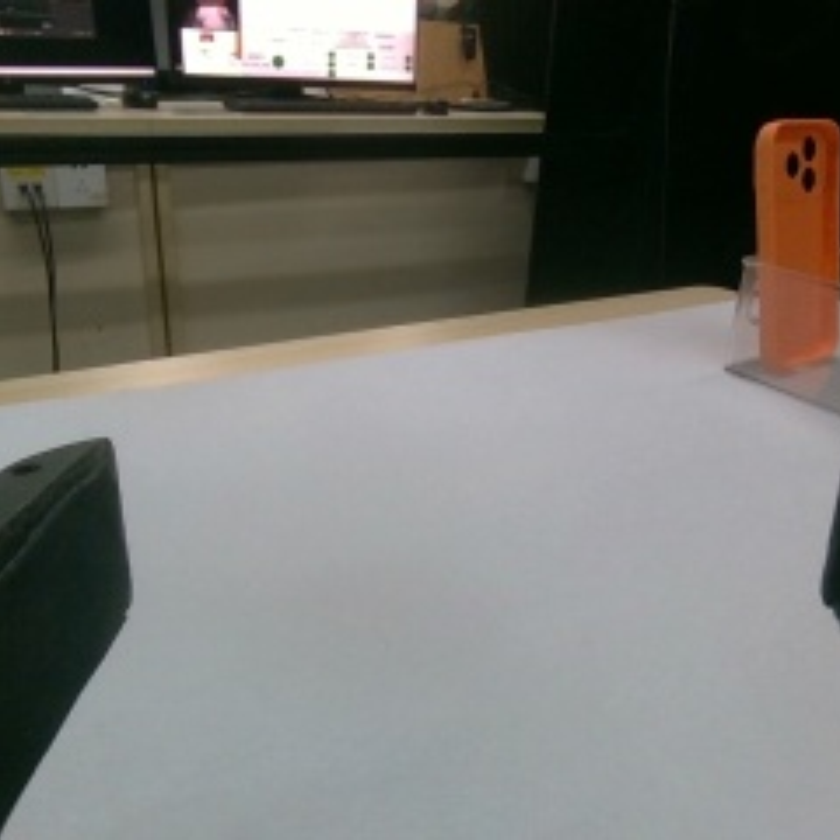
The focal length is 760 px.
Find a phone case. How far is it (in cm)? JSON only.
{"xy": [799, 145], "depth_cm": 45.6}
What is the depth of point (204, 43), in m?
1.641
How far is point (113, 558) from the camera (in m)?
0.089
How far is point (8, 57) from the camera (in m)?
1.506
